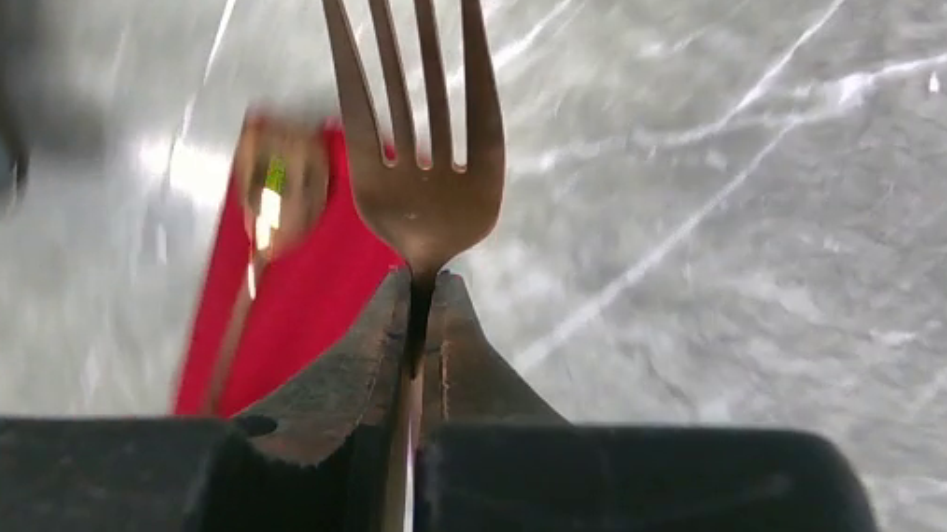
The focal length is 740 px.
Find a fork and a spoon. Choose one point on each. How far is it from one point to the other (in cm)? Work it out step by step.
Fork: pixel (432, 206), depth: about 12.9 cm
Spoon: pixel (282, 168), depth: about 26.9 cm
Difference in the image plane: about 5.9 cm
Depth difference = 26.9 - 12.9 = 14.0 cm
Straight-line distance = sqrt(difference in the image plane^2 + depth difference^2) = sqrt(5.9^2 + 14.0^2) = 15.2 cm
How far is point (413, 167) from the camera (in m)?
0.127
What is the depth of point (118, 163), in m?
0.307
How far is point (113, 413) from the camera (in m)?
0.332
